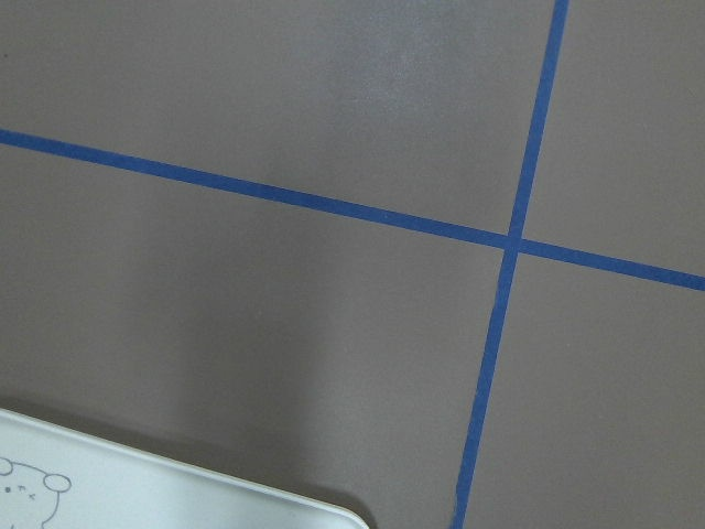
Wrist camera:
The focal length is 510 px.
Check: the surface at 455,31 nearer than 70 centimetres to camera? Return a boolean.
true
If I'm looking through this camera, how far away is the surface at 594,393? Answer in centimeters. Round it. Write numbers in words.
thirty-six centimetres
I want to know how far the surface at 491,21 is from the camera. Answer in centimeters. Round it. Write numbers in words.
thirty-six centimetres
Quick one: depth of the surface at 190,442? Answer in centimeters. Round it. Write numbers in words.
thirty-six centimetres
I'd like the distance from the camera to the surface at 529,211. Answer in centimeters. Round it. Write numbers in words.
thirty-six centimetres
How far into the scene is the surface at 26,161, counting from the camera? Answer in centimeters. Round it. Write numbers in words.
thirty-six centimetres
